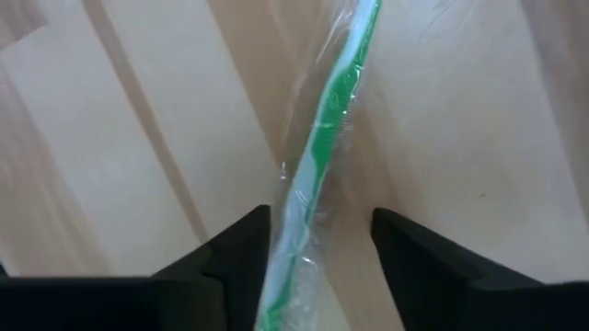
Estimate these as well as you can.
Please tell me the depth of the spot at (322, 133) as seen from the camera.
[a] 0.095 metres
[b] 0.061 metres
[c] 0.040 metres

a

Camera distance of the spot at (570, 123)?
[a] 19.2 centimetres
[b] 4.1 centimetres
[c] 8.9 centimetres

c

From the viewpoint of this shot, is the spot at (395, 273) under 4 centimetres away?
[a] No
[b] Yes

a

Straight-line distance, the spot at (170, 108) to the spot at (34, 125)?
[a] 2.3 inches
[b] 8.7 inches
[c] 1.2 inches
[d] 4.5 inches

a

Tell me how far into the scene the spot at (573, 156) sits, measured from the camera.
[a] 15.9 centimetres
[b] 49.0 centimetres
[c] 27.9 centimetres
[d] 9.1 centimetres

d

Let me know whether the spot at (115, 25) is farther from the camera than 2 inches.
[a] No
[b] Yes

b

